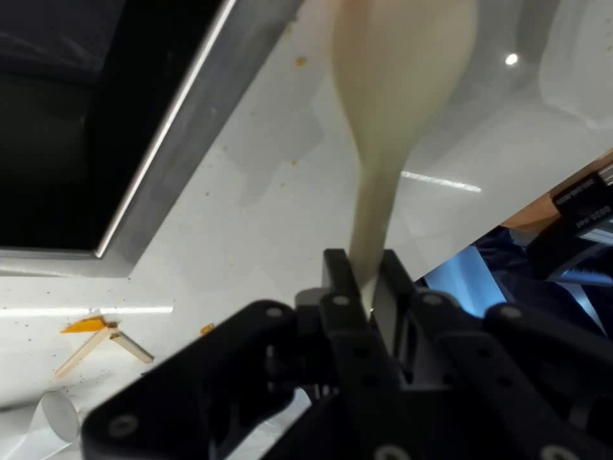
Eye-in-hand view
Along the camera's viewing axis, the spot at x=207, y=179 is 16.7 centimeters out.
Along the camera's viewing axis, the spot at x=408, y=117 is 14.0 centimeters out.
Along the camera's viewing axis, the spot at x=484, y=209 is 26.2 centimeters out.
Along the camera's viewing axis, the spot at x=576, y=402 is 10.9 centimeters out.
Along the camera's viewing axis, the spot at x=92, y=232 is 17.7 centimeters out.
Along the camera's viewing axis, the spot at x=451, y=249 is 29.8 centimeters out.
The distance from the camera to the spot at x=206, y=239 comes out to 20.1 centimeters.
